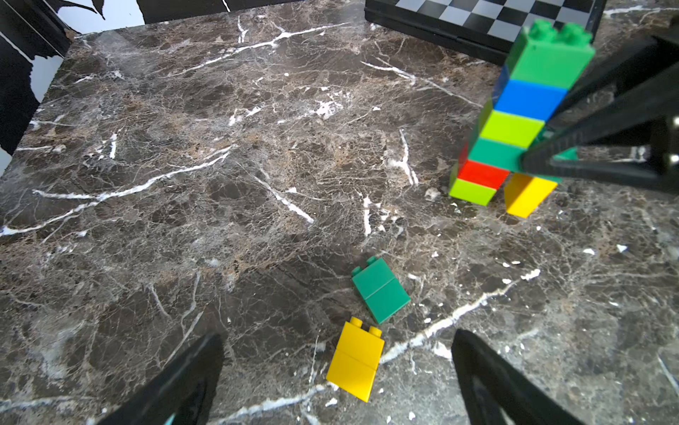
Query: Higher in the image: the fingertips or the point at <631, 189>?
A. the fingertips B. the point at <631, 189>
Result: B.
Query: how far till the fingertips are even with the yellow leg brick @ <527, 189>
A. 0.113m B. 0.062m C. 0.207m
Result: A.
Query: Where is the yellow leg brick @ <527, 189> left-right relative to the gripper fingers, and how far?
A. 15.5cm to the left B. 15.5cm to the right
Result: B.
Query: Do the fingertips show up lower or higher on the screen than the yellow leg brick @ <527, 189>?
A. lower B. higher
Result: A.
